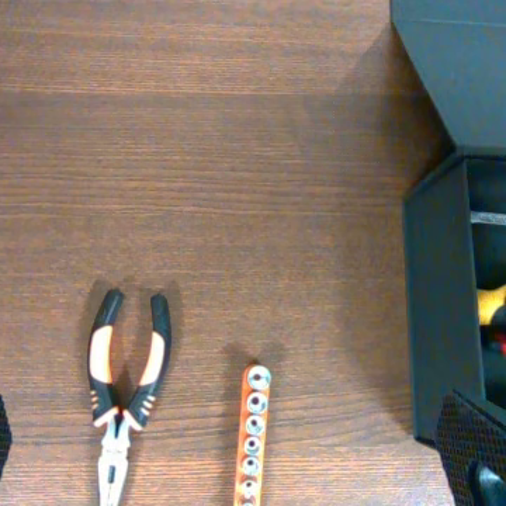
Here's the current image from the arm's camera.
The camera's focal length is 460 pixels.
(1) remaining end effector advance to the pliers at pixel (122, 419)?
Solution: 15.3 cm
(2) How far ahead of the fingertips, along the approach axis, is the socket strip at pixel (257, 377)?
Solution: 17.0 cm
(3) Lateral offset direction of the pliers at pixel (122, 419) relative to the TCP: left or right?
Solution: left
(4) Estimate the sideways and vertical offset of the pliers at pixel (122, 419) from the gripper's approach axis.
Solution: left 6.9 cm, down 16.1 cm
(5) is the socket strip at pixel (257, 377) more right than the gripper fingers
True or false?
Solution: true
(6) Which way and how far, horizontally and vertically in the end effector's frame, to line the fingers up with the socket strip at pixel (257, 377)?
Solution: right 2.2 cm, down 13.9 cm
